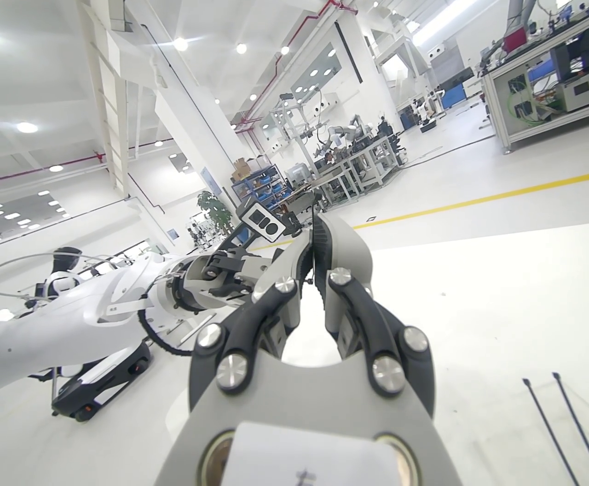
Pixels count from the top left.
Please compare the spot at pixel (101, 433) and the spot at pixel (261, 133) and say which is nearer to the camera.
The spot at pixel (101, 433)
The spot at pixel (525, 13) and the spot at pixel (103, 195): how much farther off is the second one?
About 3.89 m
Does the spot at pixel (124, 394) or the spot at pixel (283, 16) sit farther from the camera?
The spot at pixel (283, 16)
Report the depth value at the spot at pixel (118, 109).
About 4.58 m
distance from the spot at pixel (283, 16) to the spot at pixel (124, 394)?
About 7.20 m
